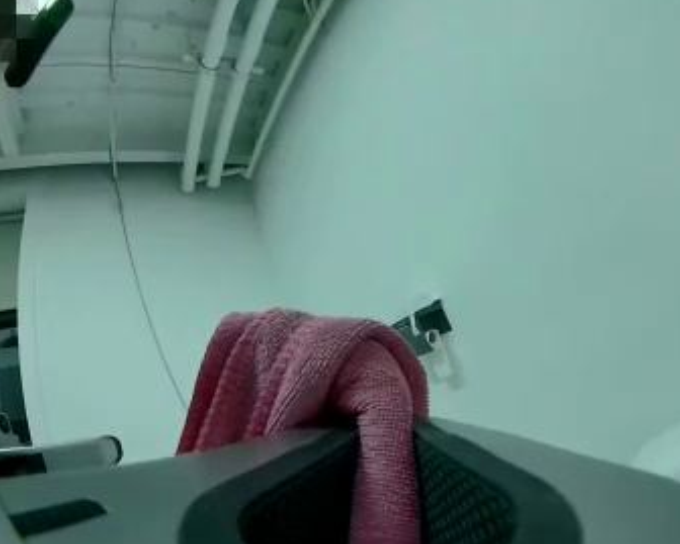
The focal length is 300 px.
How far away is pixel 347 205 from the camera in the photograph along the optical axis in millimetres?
1327

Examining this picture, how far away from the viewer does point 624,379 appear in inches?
19.77

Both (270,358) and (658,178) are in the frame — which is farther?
(658,178)

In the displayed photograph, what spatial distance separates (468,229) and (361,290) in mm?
590

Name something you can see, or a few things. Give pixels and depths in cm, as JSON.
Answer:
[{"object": "cloth", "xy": [310, 373], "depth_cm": 10.1}]

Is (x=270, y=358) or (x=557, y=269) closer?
(x=270, y=358)

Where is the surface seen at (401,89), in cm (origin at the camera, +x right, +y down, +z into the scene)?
(20.7, -65.6, 98.1)

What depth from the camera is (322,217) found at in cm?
150.7

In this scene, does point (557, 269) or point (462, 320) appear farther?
point (462, 320)

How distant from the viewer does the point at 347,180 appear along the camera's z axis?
4.283 feet

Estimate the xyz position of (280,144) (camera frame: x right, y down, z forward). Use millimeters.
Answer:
(-389, -798, 1848)

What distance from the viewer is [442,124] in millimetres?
862

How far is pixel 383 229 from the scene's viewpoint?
45.27 inches

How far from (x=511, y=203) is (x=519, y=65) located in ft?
1.241

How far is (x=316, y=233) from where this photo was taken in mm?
1577

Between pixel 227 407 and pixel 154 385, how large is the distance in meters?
1.772

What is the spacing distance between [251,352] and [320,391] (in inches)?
1.20

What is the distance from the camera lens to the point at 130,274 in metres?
1.703
